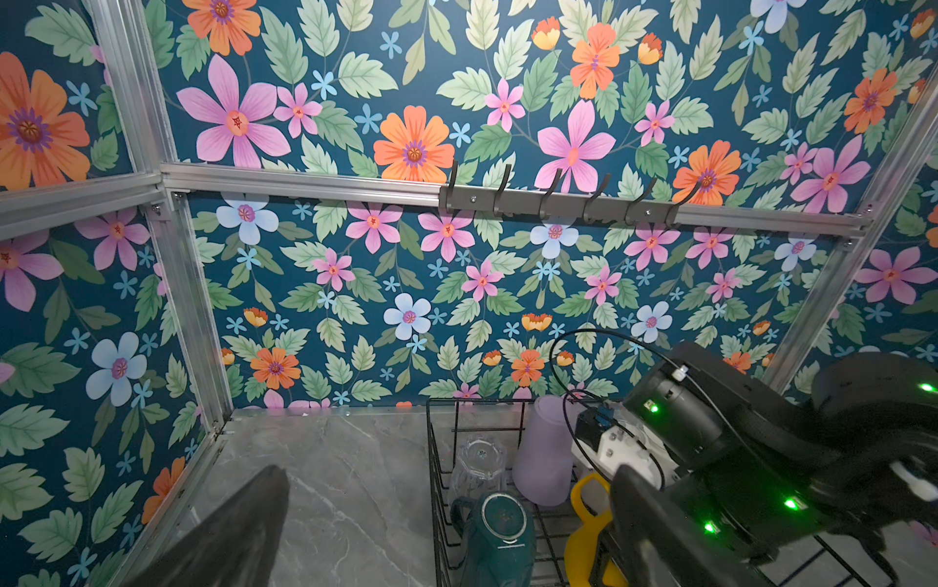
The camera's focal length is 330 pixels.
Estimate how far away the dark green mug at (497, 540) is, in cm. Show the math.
True size ≈ 7.4 cm
Edges: (462, 543), (535, 537)
Size in pixels = √((535 − 462)² + (543 − 537)²) = 73 px
Distance from the camera = focal length × true size ÷ size in pixels = 330 × 7.4 ÷ 73 = 33.5 cm
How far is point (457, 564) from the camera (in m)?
0.416
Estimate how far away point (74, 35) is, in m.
0.341
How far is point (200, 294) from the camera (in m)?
0.526
